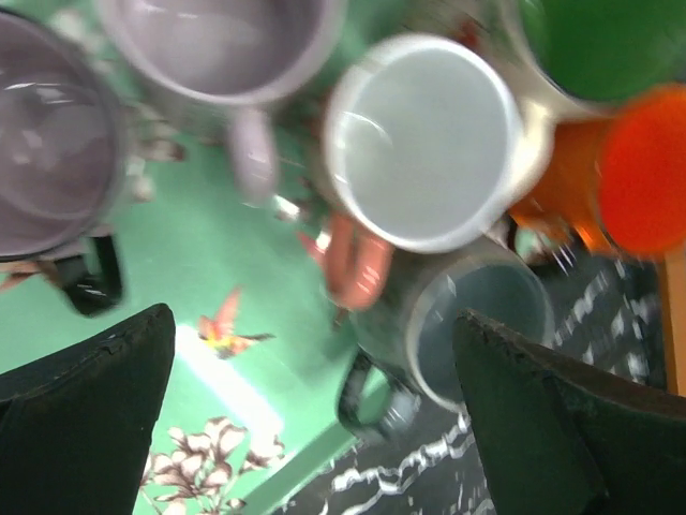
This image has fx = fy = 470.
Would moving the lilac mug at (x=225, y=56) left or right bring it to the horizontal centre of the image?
right
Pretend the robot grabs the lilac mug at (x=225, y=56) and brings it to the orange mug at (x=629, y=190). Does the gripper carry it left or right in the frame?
right
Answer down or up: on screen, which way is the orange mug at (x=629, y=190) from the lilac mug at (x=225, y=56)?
down
